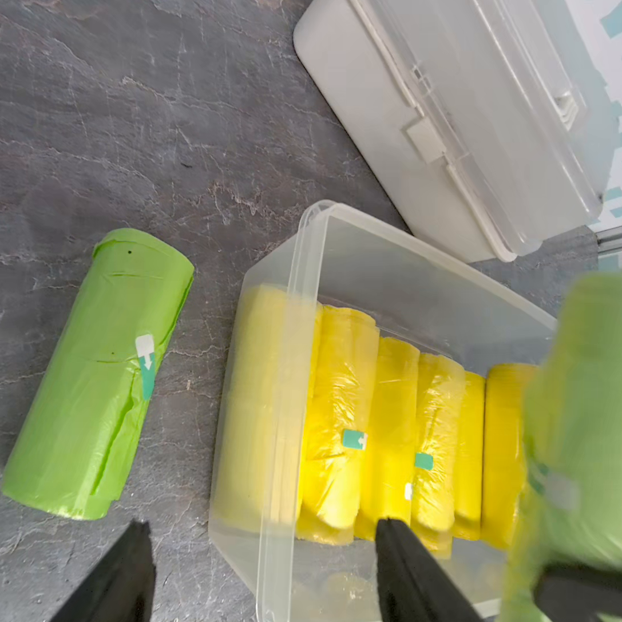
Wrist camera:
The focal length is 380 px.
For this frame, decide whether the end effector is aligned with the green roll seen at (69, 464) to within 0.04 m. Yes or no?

no

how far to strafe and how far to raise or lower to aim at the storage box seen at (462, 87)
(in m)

0.142 m to the right and 0.108 m up

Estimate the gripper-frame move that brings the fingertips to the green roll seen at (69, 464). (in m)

0.080 m to the left, 0.031 m down and 0.057 m forward

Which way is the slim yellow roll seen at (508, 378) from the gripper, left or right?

right

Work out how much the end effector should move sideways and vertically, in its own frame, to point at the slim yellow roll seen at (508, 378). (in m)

0.208 m to the right and 0.091 m down

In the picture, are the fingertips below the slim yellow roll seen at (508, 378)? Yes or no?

yes

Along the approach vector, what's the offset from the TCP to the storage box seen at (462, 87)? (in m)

0.248 m

